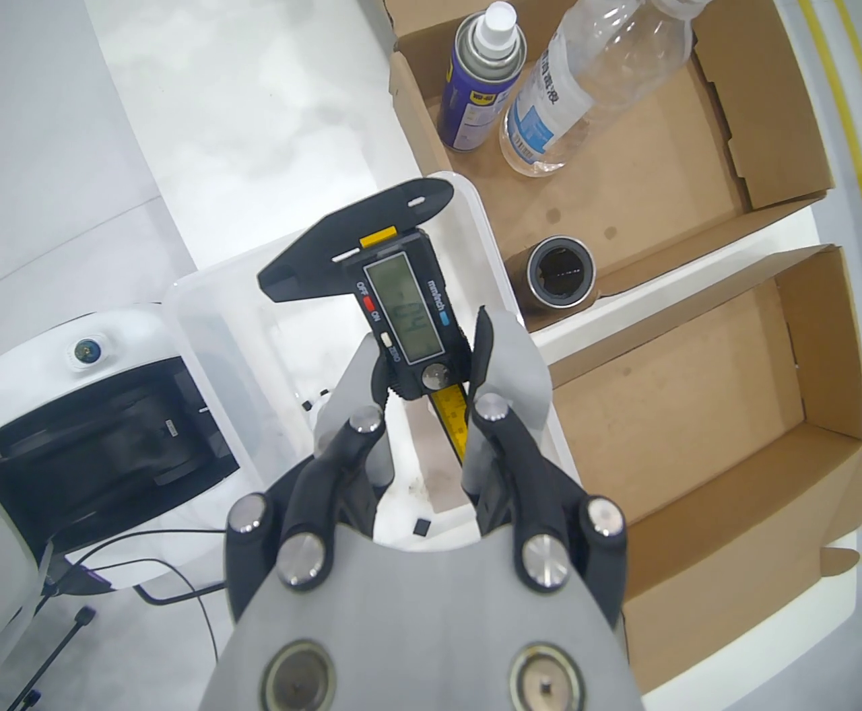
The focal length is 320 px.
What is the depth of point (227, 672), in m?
0.043
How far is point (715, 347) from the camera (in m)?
0.316
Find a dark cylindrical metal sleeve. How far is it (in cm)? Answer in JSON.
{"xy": [555, 277], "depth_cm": 23.9}
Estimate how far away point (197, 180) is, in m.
0.257
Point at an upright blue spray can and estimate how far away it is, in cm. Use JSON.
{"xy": [476, 88], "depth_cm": 18.9}
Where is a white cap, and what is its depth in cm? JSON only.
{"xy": [497, 31], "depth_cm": 15.9}
